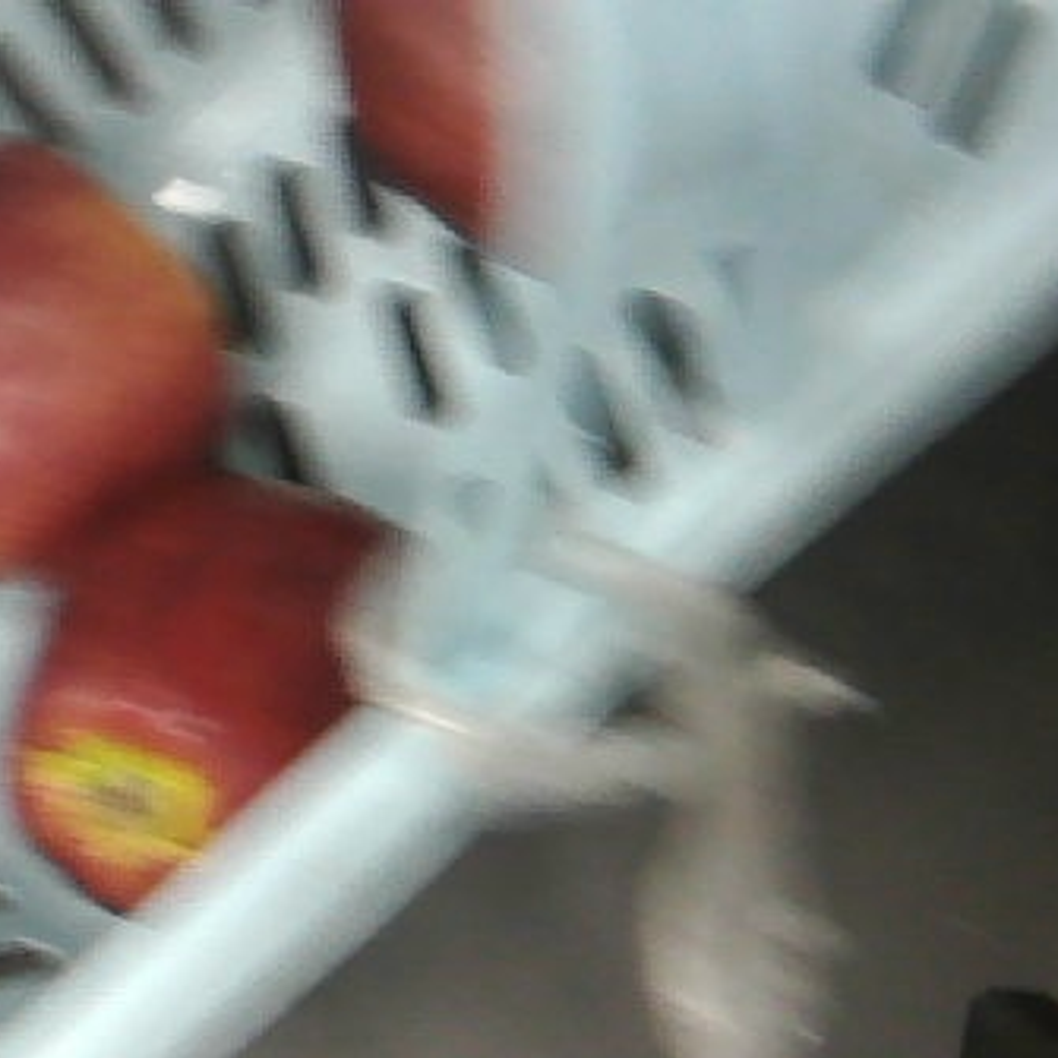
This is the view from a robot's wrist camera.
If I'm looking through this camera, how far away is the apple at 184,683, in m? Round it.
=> Looks like 0.26 m.
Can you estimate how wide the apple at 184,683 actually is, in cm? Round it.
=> I'd put it at 8 cm.
